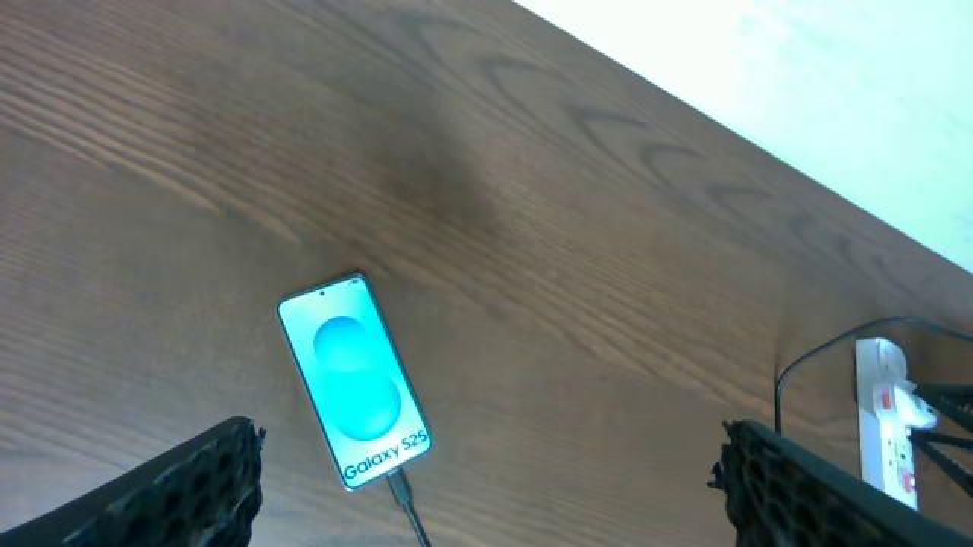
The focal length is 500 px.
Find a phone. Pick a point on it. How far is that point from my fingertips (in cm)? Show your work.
Where the fingertips would meet: at (485, 448), depth ~ 9.5 cm
Phone: at (345, 356), depth ~ 36.4 cm
Forward = object depth - fingertip depth = 36.4 - 9.5 = 26.9 cm
Right of the fingertips ~ -10.6 cm
Down from the fingertips ~ 2.7 cm
Straight-line distance = sqrt(forward**2 + right**2 + down**2) = sqrt(26.9**2 + (-10.6)**2 + 2.7**2) = 29.0 cm
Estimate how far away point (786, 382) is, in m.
0.556
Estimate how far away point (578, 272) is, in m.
0.479
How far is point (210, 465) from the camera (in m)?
0.083
